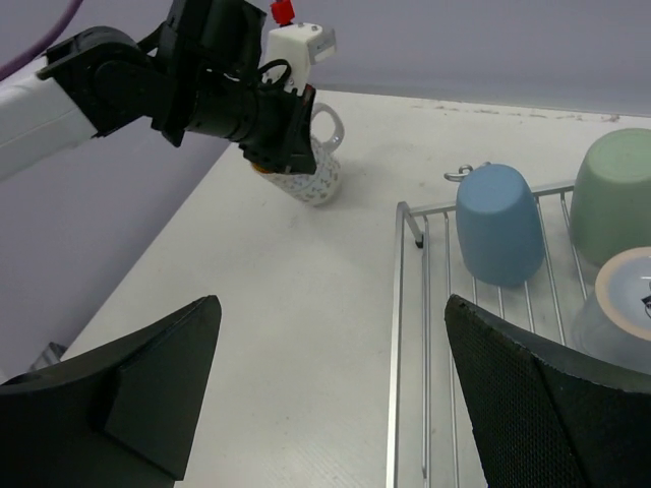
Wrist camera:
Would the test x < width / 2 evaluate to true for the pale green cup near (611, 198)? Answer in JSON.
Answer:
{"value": "no"}
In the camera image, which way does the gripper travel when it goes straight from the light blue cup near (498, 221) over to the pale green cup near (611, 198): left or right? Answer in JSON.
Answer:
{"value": "right"}
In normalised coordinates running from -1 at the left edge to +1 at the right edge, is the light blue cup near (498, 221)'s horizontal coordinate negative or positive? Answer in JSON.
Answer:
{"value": "positive"}
